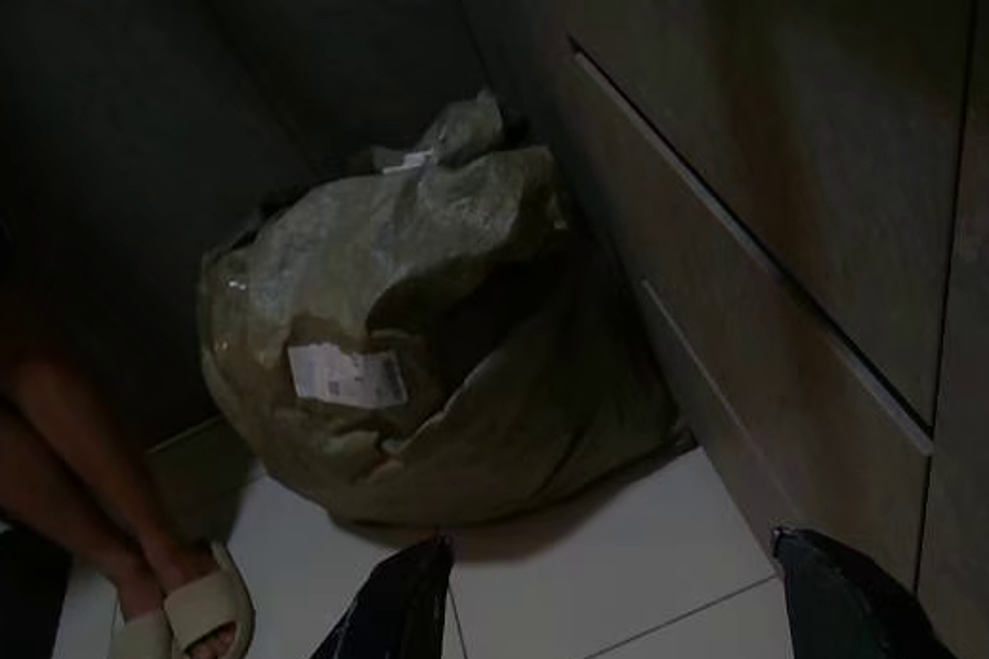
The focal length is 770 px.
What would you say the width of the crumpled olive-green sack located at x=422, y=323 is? Somewhere near 49.4 centimeters.
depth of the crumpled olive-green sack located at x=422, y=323 Estimated at 81.4 centimeters.
